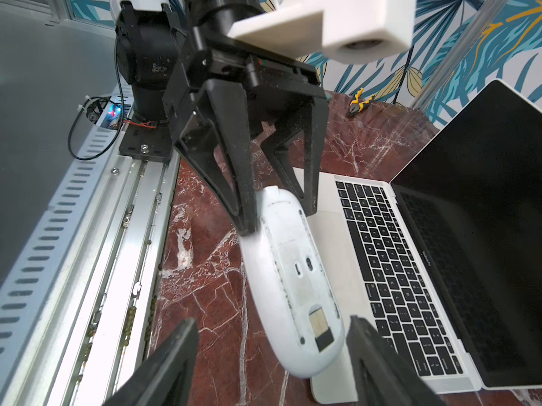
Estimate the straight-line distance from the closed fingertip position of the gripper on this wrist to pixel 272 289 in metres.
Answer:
0.035

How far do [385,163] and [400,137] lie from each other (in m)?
0.148

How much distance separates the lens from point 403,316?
29.3 centimetres

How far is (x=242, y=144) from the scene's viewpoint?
0.406 feet

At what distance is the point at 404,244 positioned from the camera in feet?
1.200

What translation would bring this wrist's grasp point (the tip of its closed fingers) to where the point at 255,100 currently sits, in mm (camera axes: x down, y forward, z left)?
(-111, 50, 12)

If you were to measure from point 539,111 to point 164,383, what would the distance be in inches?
15.88

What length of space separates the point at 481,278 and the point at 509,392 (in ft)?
0.437

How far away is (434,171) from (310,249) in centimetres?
32.3

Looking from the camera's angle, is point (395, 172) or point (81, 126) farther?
point (395, 172)

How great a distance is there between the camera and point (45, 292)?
0.222 metres

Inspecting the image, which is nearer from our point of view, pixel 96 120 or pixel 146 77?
pixel 146 77

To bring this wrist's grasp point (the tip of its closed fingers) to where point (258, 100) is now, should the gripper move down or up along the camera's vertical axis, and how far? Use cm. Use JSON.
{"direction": "up", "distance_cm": 11.2}

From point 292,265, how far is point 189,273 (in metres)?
0.176

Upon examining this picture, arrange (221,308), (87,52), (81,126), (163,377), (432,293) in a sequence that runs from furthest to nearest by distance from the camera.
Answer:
1. (87,52)
2. (81,126)
3. (432,293)
4. (221,308)
5. (163,377)

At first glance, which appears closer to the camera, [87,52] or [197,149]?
[197,149]

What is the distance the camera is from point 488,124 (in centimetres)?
29.5

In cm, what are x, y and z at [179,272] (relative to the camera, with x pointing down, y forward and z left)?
(7.5, 26.7, 10.7)

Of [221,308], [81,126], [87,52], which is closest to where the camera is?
[221,308]

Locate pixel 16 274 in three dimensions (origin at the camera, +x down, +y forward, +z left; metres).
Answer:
(0.065, 0.225, 0.249)

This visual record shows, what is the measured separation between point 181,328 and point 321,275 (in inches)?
3.53

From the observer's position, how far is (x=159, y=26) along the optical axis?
28.7 cm

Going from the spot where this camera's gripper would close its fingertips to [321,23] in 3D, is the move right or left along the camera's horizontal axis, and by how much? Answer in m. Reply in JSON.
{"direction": "right", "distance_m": 0.022}

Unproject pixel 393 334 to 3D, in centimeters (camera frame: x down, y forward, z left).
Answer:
(14.9, 27.6, -14.9)

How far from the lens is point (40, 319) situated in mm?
210

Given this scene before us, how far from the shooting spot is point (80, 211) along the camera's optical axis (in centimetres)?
27.6

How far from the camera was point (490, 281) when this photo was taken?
10.72 inches
